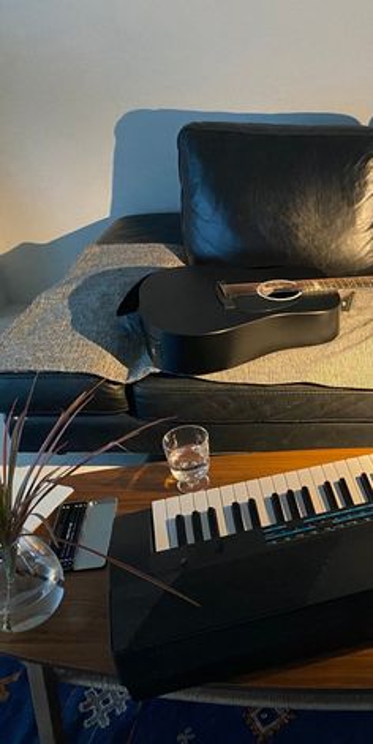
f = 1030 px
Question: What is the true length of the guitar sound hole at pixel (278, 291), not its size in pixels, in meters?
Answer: 0.10 meters

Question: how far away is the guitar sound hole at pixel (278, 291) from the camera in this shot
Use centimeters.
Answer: 229 centimeters

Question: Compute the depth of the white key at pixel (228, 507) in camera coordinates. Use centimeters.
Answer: 171 centimeters

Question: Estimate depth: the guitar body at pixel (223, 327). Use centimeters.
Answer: 216 centimeters

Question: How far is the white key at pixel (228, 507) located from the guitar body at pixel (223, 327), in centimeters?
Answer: 55 centimeters

